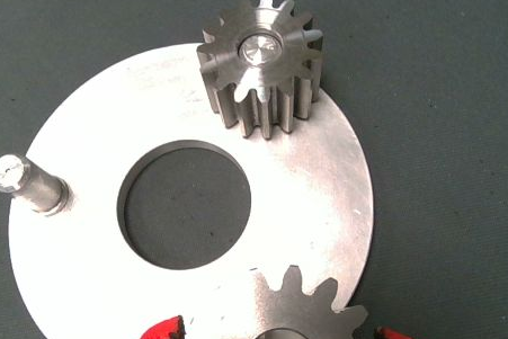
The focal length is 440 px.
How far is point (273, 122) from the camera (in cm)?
15.4
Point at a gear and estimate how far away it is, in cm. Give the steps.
Position in the image: (259, 59)
Opposite edges: (247, 0), (282, 128)
Size in pixels = sqrt((282 - 247)**2 + (128 - 0)**2) = 133 px
Physical size ~ 4.3 cm
Distance = focal length * physical size / size in pixels = 440 * 4.3 / 133 = 14.2 cm
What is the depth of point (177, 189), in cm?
16.5
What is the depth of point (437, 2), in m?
0.175
